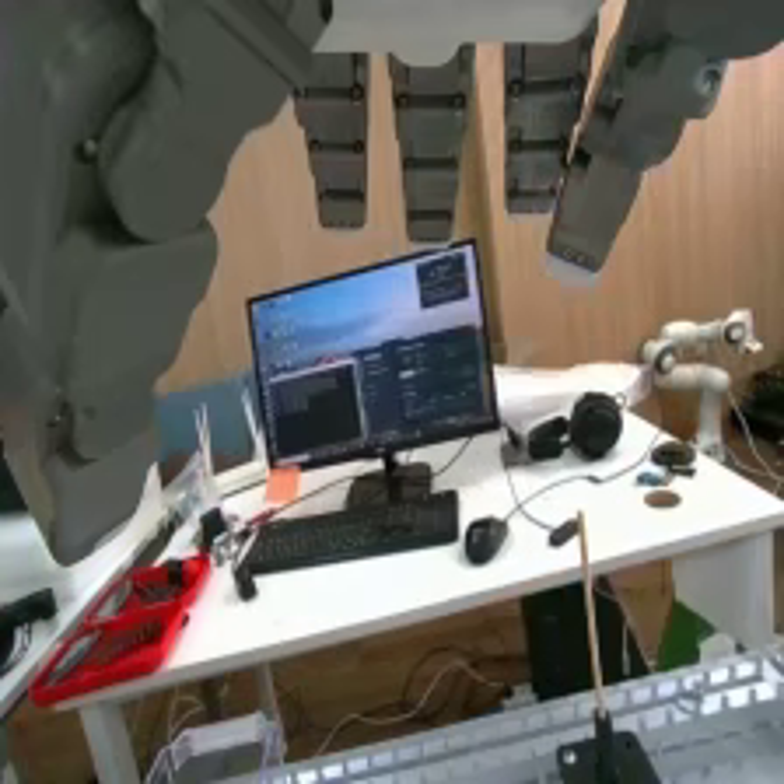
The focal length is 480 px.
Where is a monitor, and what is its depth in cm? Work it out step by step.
Position in the image: (379, 362)
Endpoints: (259, 385), (485, 340)
Size in the image = √((485 - 259)² + (385 - 340)²) = 230 px
Real size ≈ 53.0 cm
Depth = focal length · real size / size in the image = 480 · 53.0 / 230 = 110.6 cm
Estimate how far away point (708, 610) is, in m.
0.79
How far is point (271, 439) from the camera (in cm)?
113.4
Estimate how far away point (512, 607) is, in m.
1.95
